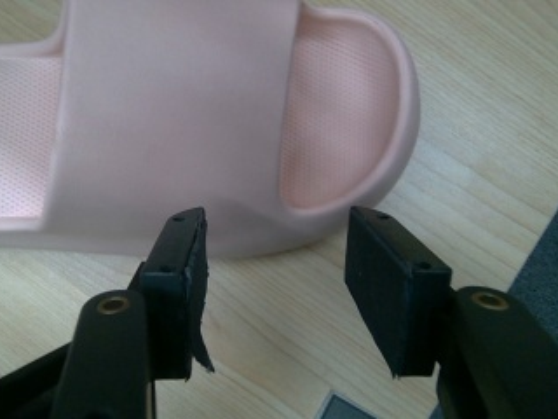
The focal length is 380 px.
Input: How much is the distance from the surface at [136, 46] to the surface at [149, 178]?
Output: About 0.041 meters.
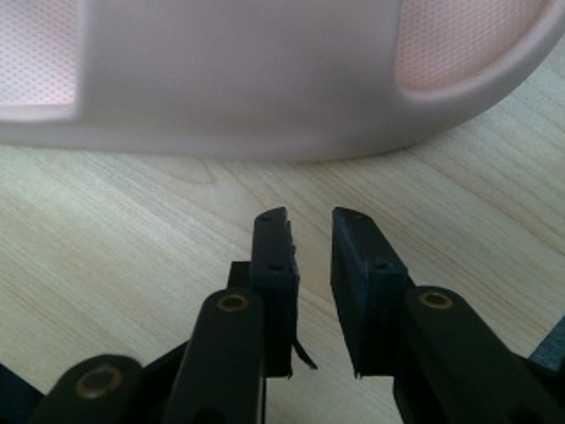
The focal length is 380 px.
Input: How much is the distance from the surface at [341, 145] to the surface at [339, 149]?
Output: About 0.002 meters.
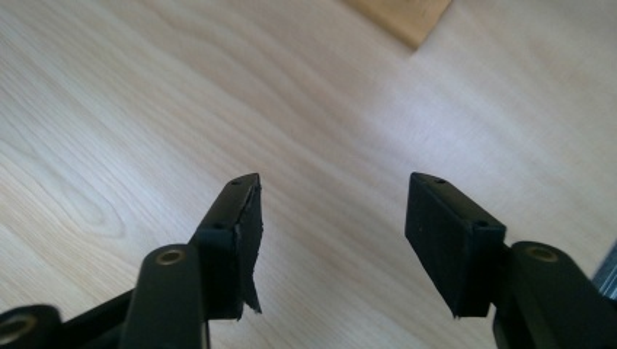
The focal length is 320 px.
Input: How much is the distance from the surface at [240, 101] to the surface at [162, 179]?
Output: About 0.063 meters.
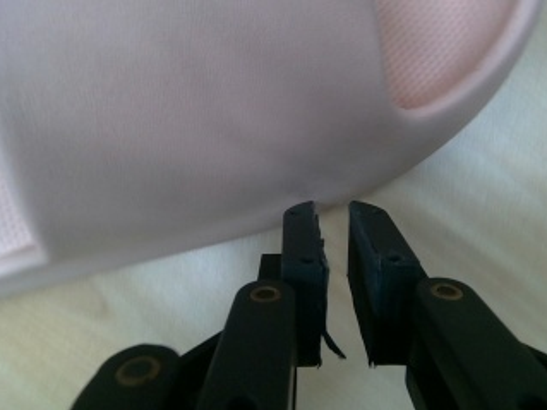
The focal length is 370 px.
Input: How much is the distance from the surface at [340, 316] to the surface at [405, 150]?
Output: About 0.064 meters.
